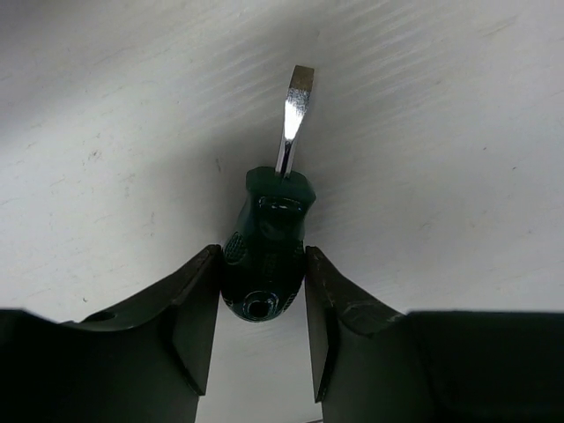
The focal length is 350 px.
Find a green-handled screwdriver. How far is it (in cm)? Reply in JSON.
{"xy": [263, 251], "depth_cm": 12.6}
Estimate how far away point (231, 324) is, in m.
0.187
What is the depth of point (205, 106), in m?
0.123
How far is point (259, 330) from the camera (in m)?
0.190
